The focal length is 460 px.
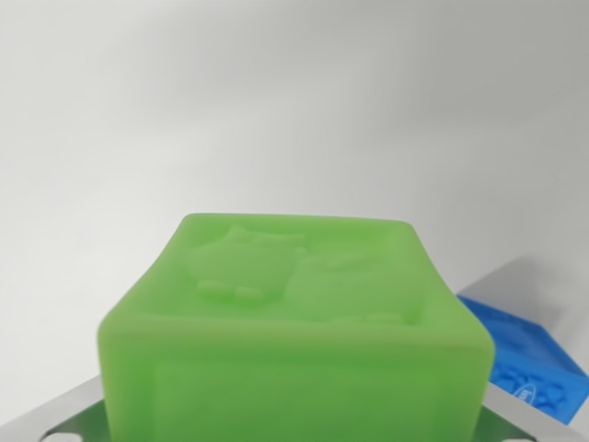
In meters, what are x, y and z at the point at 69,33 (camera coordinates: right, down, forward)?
(-0.108, -0.088, 0.218)

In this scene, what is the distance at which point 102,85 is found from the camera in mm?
224

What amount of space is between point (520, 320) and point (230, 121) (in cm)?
18.5

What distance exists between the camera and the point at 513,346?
0.217 metres

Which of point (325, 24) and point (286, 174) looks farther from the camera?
point (286, 174)

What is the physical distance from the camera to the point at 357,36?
0.216 metres

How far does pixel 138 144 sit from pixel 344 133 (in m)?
0.102

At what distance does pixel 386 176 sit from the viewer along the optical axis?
0.235 meters

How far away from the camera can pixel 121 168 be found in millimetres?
236

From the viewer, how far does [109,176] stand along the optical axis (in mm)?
237

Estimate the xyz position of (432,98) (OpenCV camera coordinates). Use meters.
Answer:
(0.062, -0.059, 0.224)

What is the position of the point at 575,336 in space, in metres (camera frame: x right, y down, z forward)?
(0.152, 0.063, 0.260)

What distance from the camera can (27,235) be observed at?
247mm

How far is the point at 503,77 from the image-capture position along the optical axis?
0.723 ft

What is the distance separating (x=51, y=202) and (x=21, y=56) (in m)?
0.071

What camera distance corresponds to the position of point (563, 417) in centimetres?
21.8

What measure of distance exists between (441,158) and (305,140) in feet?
0.224

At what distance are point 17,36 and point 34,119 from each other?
0.038m

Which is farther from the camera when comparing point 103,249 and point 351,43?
point 103,249

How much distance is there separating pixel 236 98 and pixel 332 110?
4.7cm
